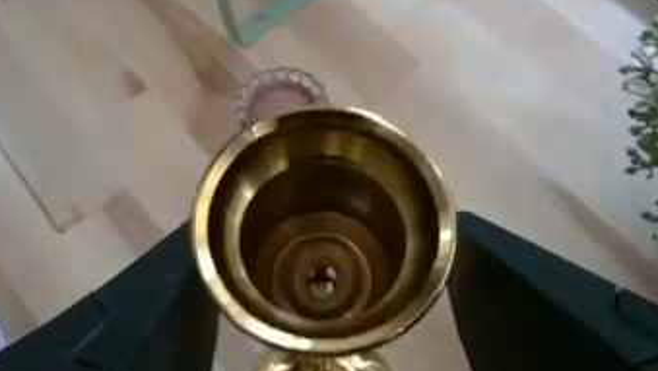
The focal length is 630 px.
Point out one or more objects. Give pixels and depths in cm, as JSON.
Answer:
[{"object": "top cup", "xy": [321, 237], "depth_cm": 10.7}]

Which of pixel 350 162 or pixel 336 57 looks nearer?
pixel 350 162

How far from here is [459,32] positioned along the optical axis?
1.243 ft

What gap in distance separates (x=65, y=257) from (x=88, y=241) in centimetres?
1.4

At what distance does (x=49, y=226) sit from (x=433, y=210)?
11.34 inches

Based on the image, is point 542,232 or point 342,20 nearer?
point 542,232

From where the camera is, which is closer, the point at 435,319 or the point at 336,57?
the point at 435,319

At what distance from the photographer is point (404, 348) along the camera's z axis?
12.03 inches

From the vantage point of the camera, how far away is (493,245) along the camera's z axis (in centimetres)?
9.2

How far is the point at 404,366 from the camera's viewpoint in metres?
0.303

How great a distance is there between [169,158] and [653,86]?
0.236 m

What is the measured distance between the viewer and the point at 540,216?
33.3cm

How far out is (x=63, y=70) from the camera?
36.7 centimetres

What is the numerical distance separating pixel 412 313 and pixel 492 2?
0.340m

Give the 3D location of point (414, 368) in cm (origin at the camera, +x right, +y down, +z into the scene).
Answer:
(3.9, 8.4, 30.3)

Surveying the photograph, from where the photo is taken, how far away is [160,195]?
1.103 ft

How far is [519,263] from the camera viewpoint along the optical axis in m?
0.086

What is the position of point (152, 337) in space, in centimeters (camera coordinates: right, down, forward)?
(-1.8, 1.6, 6.6)
